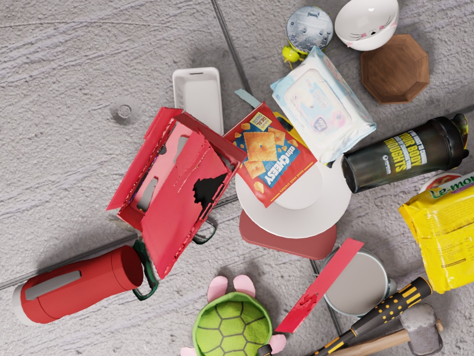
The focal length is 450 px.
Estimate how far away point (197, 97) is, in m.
0.78
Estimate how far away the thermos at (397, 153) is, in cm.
79.0
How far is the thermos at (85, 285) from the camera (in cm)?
77.3
